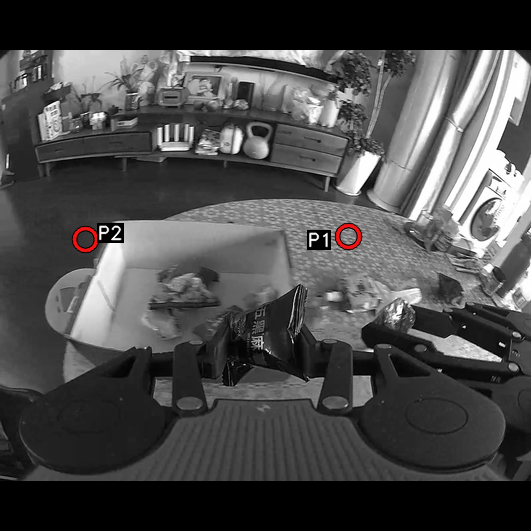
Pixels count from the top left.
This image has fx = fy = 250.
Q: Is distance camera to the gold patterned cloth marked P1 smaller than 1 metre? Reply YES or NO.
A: YES
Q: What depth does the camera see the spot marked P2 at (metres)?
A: 1.095 metres
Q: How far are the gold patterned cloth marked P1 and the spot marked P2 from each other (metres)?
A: 1.289 metres
